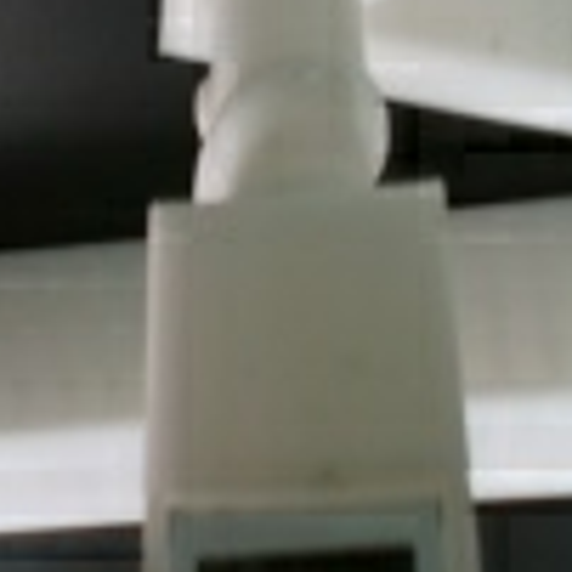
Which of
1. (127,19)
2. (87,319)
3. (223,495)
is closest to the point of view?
(223,495)

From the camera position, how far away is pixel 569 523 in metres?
0.26

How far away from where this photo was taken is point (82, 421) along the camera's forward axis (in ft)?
0.62

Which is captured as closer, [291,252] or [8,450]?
[291,252]

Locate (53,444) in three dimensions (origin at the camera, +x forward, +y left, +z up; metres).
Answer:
(0.187, 0.049, -0.019)

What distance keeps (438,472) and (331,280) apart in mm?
13

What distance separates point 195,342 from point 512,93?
0.08m

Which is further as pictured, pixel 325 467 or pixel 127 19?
pixel 127 19

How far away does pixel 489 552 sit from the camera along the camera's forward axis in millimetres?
261

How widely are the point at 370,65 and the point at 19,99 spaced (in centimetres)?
8.1

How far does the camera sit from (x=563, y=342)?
186 mm

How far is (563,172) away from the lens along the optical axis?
196 millimetres

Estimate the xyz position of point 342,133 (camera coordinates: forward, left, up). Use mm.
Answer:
(88, -6, 9)

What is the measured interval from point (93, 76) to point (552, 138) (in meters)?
0.10

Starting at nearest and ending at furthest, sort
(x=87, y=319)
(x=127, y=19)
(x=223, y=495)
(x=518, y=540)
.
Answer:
(x=223, y=495) → (x=127, y=19) → (x=87, y=319) → (x=518, y=540)

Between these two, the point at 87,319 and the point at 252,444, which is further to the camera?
the point at 87,319

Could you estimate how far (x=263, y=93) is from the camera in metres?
0.09

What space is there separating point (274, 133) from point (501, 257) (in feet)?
0.39

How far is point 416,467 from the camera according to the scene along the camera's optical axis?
0.08m

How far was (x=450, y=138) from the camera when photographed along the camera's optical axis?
19.1cm

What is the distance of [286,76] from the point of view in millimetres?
89

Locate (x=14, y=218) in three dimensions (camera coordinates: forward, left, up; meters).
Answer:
(0.201, 0.062, 0.009)

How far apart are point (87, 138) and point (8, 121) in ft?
0.06
